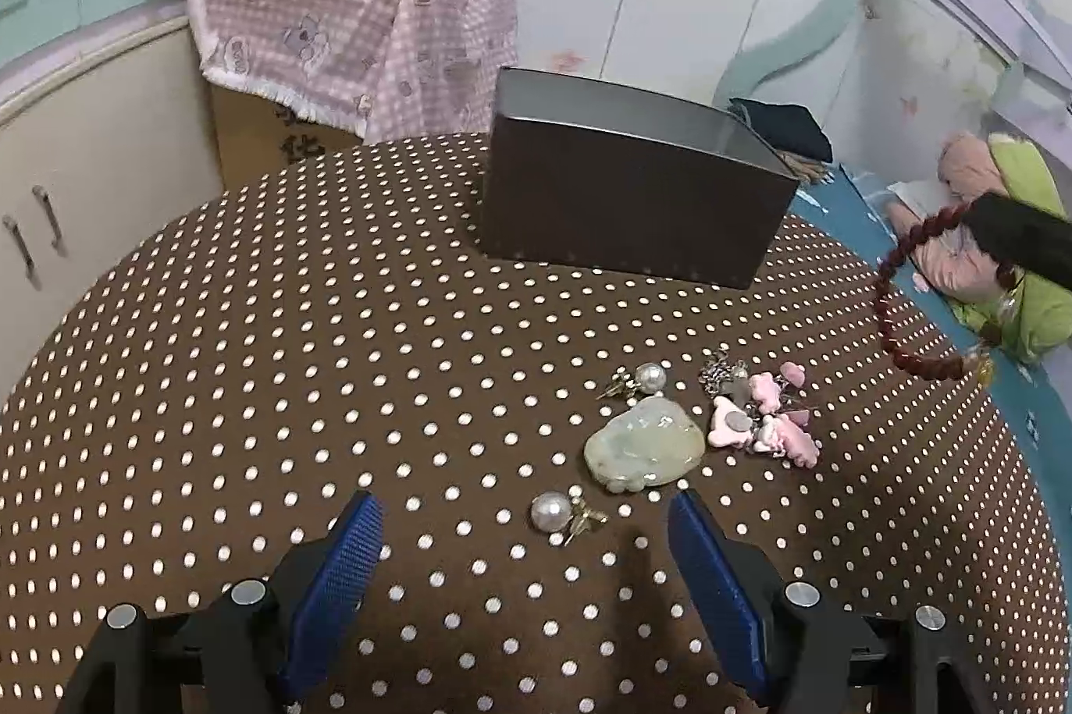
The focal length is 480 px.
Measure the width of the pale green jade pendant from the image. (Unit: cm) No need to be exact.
approximately 3 centimetres

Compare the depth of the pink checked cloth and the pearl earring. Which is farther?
the pink checked cloth

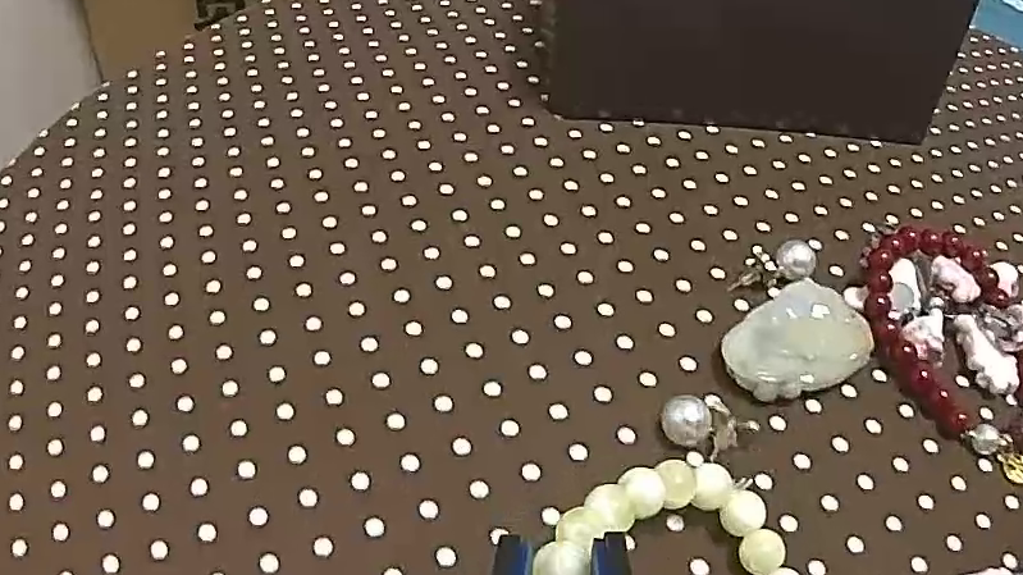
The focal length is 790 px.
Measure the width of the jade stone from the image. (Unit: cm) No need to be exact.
approximately 3 centimetres

